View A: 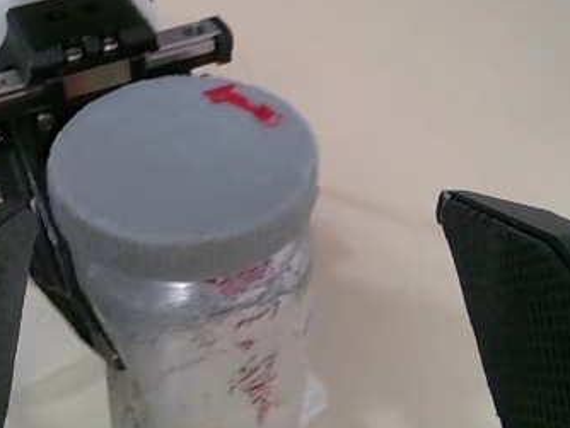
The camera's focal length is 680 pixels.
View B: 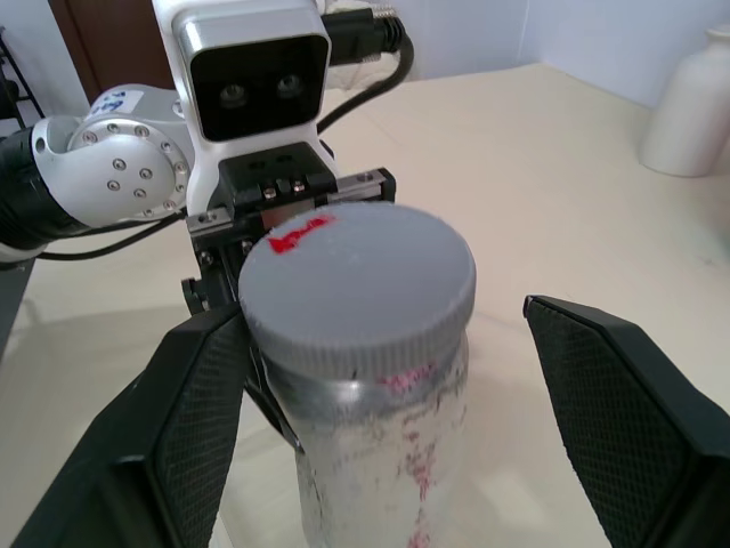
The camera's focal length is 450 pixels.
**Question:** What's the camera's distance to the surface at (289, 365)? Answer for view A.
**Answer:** 141 mm

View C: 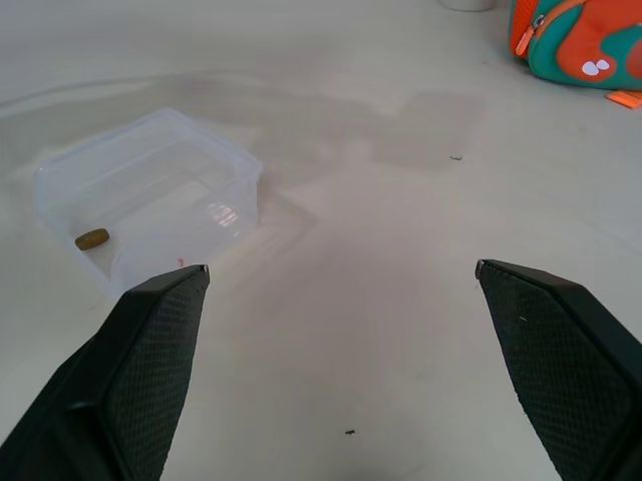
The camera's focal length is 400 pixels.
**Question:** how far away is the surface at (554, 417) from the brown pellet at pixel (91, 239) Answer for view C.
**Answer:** 238 mm

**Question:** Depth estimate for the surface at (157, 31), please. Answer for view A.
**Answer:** 189 mm

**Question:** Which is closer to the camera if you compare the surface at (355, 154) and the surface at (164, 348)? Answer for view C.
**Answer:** The surface at (164, 348)

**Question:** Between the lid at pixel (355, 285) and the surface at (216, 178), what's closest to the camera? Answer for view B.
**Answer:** The lid at pixel (355, 285)

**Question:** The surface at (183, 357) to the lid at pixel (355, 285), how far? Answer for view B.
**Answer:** 34 mm

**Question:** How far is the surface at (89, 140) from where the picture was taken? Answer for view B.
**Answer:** 212 mm

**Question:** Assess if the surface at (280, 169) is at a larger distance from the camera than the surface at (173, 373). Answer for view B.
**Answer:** Yes

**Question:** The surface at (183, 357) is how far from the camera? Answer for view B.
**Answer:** 71 mm

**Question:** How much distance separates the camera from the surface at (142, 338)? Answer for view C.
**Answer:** 66 mm

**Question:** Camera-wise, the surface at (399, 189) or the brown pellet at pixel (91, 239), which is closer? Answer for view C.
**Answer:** The brown pellet at pixel (91, 239)

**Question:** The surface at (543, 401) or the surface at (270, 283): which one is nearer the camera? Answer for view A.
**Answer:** The surface at (543, 401)

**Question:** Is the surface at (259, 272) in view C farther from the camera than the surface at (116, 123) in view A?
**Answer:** Yes

